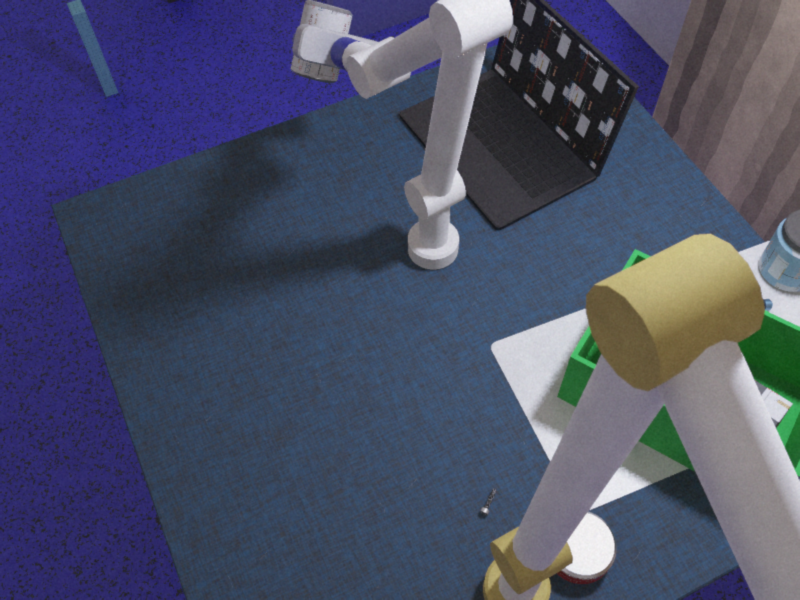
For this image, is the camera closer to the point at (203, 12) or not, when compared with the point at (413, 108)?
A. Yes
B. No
B. No
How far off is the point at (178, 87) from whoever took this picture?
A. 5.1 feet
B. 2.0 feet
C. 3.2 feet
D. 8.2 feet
D. 8.2 feet
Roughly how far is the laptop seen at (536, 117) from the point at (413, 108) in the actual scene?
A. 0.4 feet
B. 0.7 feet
B. 0.7 feet
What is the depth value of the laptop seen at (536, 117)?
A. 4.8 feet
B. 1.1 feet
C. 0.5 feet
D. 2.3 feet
A. 4.8 feet
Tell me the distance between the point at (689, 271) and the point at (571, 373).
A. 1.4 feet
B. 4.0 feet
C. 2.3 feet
C. 2.3 feet
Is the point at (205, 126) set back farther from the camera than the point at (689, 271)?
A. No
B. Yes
B. Yes
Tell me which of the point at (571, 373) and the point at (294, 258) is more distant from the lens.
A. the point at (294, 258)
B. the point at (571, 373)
A. the point at (294, 258)
